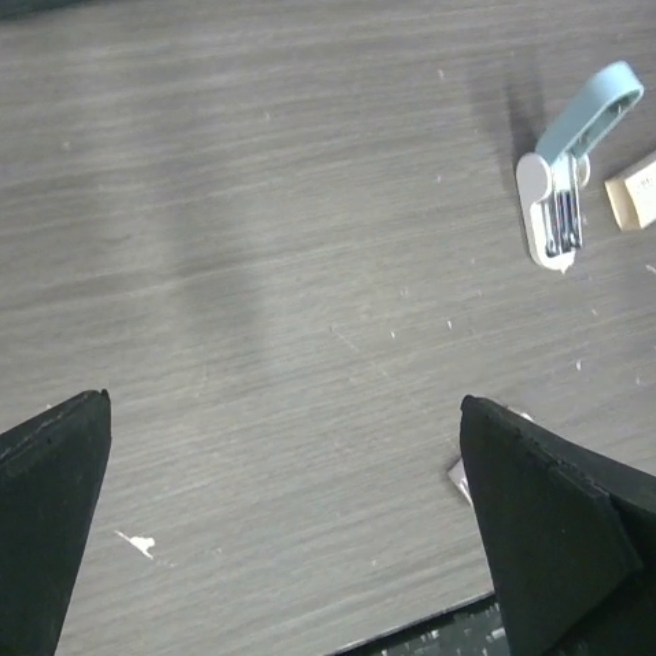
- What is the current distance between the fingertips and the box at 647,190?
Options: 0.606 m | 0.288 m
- 0.288 m
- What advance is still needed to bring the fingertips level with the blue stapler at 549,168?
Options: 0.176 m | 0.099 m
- 0.176 m
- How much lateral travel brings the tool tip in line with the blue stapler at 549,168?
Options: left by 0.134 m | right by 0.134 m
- right by 0.134 m
